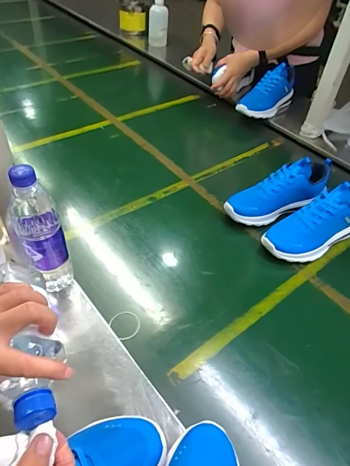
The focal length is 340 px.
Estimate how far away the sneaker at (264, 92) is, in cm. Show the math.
Edge pixels: (292, 67), (246, 115)
Real size across the view ≈ 21.3 cm
Size in pixels = √((292 - 246)² + (115 - 67)²) = 66 px
Distance = focal length · real size / size in pixels = 340 · 21.3 / 66 = 109.7 cm
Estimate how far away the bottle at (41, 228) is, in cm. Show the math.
Edge pixels: (17, 164), (52, 292)
Real size across the view ≈ 20.0 cm
Size in pixels = √((52 - 17)² + (292 - 164)²) = 133 px
Distance = focal length · real size / size in pixels = 340 · 20.0 / 133 = 51.1 cm
